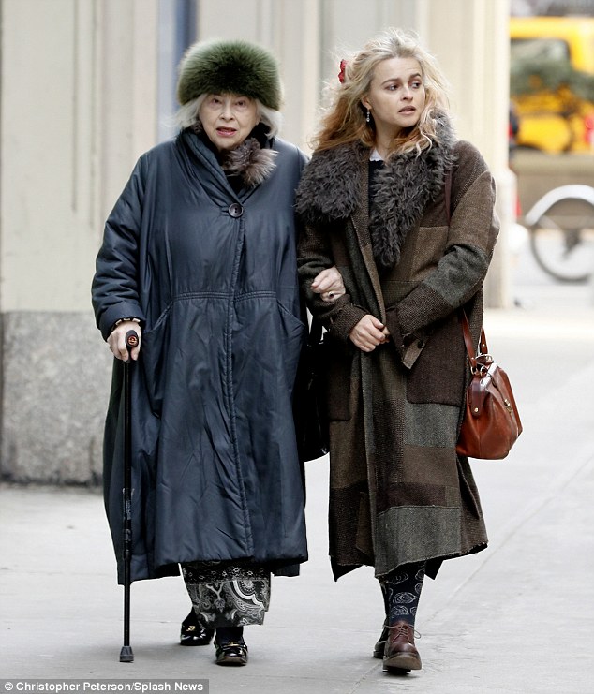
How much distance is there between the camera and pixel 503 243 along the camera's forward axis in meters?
34.4

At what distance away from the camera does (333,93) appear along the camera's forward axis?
33.1 ft

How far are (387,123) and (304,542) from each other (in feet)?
4.15

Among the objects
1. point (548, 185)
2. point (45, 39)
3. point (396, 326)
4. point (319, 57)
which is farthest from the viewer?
point (548, 185)

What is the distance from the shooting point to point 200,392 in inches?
380

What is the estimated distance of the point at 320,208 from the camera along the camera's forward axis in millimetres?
9602

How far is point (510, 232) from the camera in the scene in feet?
117

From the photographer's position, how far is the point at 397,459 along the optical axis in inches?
378

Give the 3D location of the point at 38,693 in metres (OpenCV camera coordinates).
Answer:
(-0.70, 0.94, 8.96)

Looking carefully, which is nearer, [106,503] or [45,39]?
[106,503]

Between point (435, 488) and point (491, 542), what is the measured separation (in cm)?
394

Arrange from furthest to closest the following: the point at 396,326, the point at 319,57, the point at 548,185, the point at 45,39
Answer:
the point at 548,185 → the point at 319,57 → the point at 45,39 → the point at 396,326

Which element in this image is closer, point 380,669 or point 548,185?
point 380,669

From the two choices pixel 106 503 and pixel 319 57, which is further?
pixel 319 57

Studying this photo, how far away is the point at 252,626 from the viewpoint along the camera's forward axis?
428 inches

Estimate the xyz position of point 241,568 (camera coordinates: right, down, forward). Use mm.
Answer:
(-165, 653, 9750)

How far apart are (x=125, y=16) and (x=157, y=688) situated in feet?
23.7

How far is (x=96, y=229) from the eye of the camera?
15.6 meters

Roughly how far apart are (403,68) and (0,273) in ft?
20.0

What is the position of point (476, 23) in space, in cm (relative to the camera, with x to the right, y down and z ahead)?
(188, -338, 3453)

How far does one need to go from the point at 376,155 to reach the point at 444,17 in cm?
2497

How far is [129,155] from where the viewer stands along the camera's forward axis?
15734mm

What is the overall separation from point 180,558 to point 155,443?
1.38 ft
